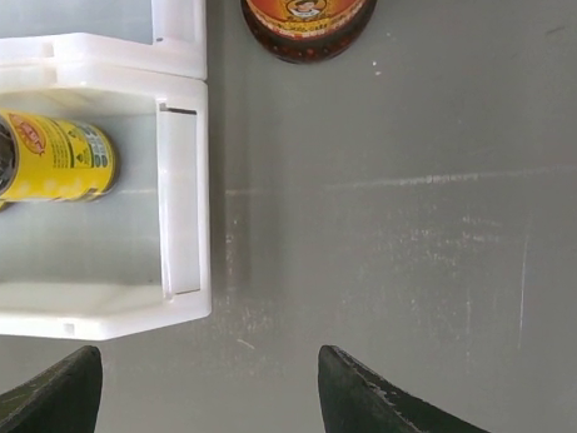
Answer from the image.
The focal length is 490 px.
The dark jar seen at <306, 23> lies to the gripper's right.
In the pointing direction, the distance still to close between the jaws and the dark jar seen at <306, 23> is 132mm.
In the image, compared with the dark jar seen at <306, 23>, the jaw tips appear lower.
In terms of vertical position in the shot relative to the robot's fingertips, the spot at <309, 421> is further down.
